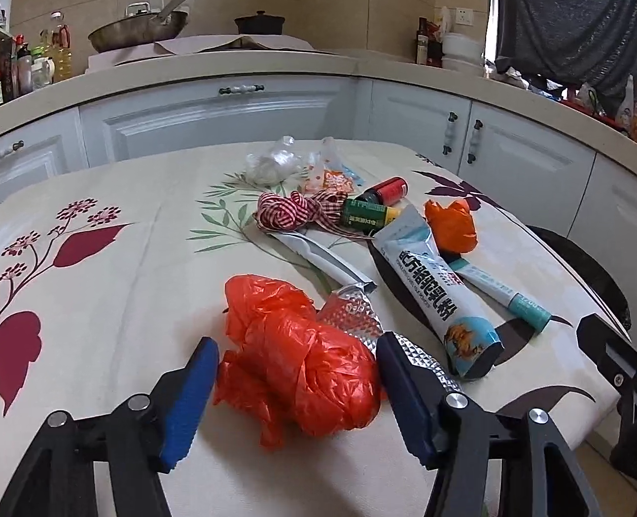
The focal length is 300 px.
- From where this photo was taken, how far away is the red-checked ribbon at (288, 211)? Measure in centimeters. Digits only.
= 21.9
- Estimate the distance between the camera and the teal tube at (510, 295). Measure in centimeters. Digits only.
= 17.8
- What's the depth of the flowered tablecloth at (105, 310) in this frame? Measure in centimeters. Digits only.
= 15.4
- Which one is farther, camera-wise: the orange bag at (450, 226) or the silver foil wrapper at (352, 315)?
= orange bag
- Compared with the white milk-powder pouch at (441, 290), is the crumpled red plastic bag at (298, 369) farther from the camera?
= nope
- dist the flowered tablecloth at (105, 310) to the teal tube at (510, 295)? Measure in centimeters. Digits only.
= 26.7
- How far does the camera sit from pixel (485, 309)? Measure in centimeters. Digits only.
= 18.1
